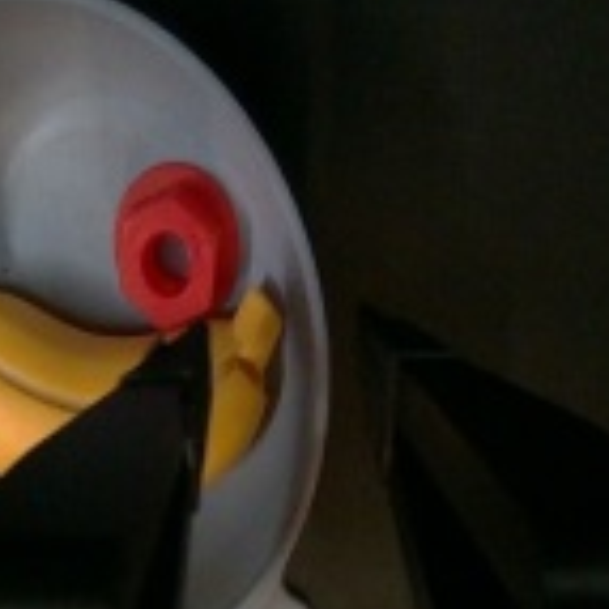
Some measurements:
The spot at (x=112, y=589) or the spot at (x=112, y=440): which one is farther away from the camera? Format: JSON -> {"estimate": "spot at (x=112, y=440)"}
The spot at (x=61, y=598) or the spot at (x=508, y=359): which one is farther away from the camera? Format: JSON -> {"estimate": "spot at (x=508, y=359)"}
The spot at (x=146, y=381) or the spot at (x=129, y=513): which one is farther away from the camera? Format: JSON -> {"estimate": "spot at (x=146, y=381)"}
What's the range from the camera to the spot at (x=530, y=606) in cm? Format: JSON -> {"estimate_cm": 7.7}
